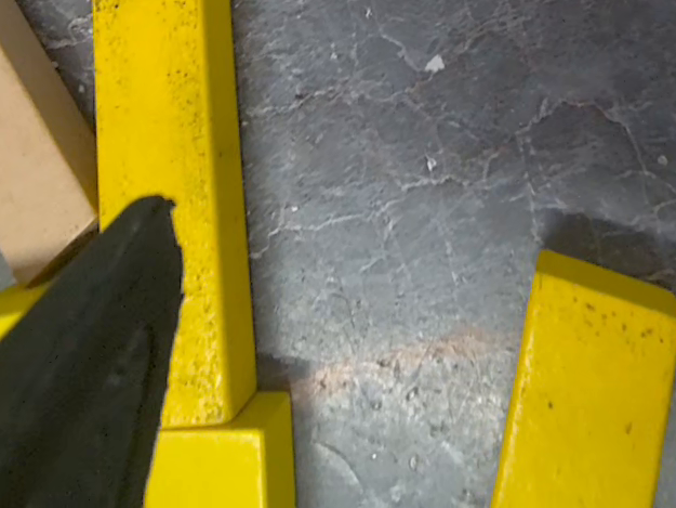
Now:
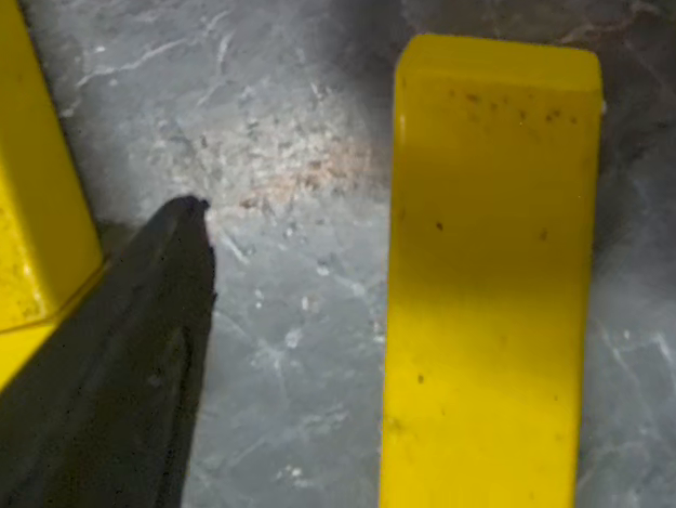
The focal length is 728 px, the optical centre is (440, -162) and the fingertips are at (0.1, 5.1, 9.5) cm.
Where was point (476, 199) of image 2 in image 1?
[581, 388]
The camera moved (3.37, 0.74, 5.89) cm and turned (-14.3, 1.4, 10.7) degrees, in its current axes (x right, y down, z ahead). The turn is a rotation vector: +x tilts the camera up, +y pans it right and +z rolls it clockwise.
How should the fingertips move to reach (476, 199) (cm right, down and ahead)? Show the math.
Match in image 1: (581, 388)
Lens distortion: small
Without the rotation = (581, 388) rotated by (14.3, -1.4, -10.7) degrees = (616, 115)
Parallax in x = 616 - 476 = 140 px
Pixels from centre = 616 - 440 = 176 px
Depth = (focal length * move right - pixels from centre * move ahead) / parallax = (728 * 3.37 - 176 * 5.89) / 140 = (2453.36 - 1036.64) / 140 = 1416.72 / 140 = 10.1 cm
Right of the camera: about 0.5 cm
Down from the camera: about 4.7 cm
Offset = (right, down, depth) - fingertips = (0.5, 4.7, 10.1) - (0.1, 5.1, 9.5) = (0.4, -0.4, 0.6) cm
If I closed now, would that point be between the fingertips? maybe
